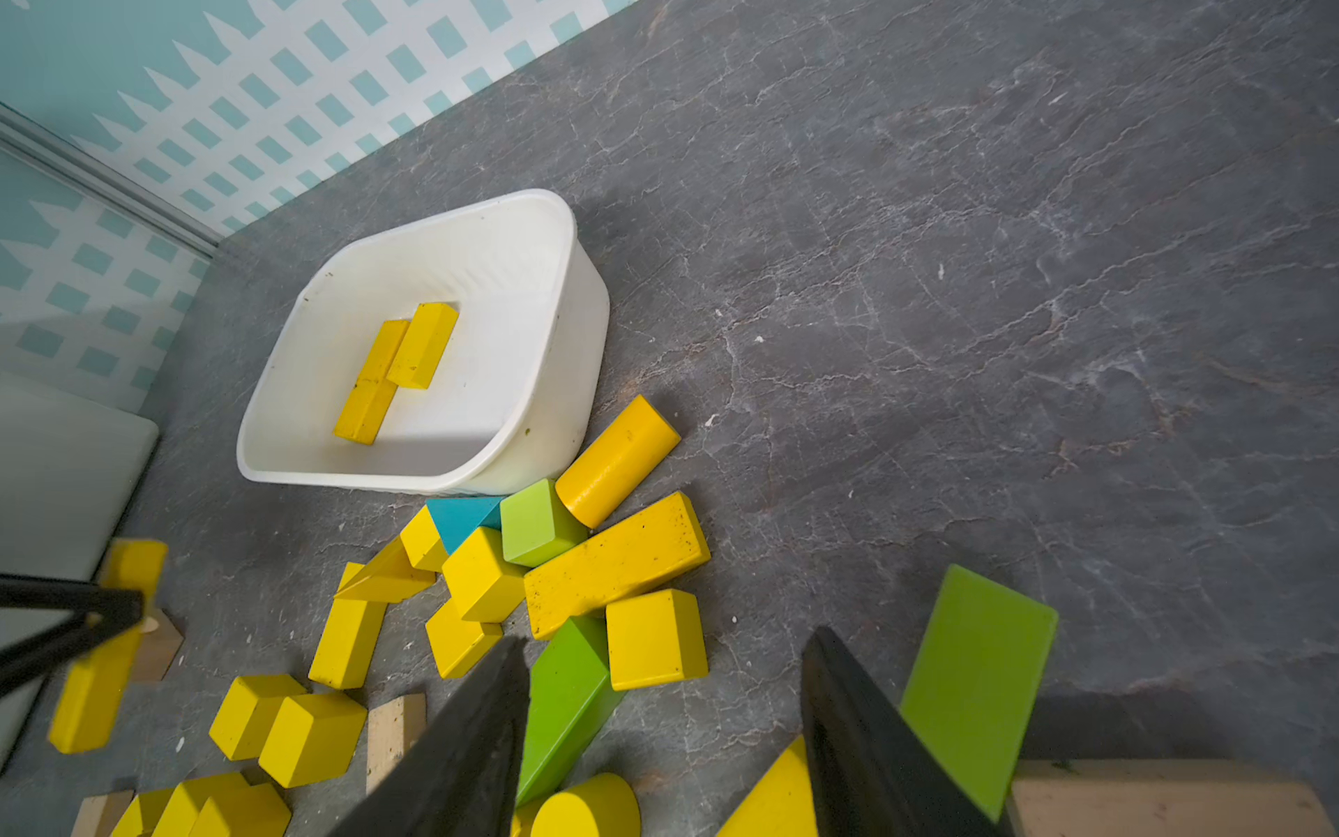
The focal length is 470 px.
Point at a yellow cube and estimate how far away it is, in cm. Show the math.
Location: (318, 722)
Opposite edges: (274, 724), (352, 756)
Apparent size = sqrt((352 - 274)^2 + (756 - 724)^2) = 84 px
Physical size: about 4.2 cm
Distance from the camera = focal length * physical size / apparent size = 470 * 4.2 / 84 = 23.5 cm
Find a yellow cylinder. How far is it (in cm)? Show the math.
Location: (593, 809)
Opposite edges: (542, 805), (637, 805)
Apparent size = 637 - 542 = 95 px
Physical size: about 3.7 cm
Distance from the camera = focal length * physical size / apparent size = 470 * 3.7 / 95 = 18.3 cm
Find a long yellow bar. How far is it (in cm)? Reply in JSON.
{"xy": [648, 547], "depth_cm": 21.1}
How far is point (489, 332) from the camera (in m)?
0.34
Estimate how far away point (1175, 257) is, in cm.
18.0
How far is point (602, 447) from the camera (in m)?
0.23
